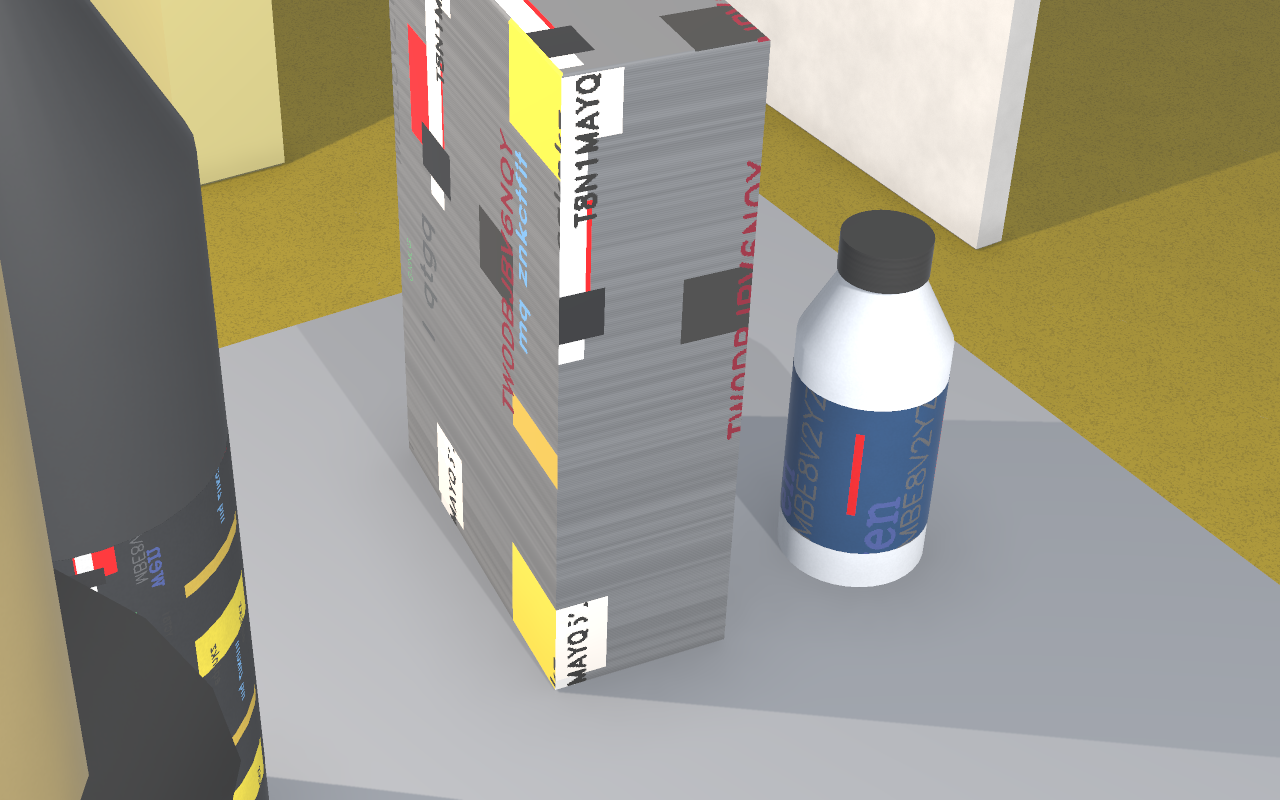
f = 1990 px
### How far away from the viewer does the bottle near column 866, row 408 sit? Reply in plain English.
The bottle near column 866, row 408 lies at roughly 25 inches from the camera.

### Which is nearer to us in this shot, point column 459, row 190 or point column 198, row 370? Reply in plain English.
Looking at point column 459, row 190 and point column 198, row 370, what sits nearer the lens is point column 198, row 370.

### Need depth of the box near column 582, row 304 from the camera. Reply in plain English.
The estimated depth of the box near column 582, row 304 from the camera is 22 inches.

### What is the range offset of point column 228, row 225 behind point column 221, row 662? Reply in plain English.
The depth gap between point column 221, row 662 and the farther point column 228, row 225 is 61 inches.

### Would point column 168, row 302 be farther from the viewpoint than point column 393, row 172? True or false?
False.

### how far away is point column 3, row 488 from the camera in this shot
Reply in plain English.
Point column 3, row 488 sits 11 inches from the camera.

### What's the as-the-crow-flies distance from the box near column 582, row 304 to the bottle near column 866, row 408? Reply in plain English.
The 3D distance between the box near column 582, row 304 and the bottle near column 866, row 408 comes to 5 inches.

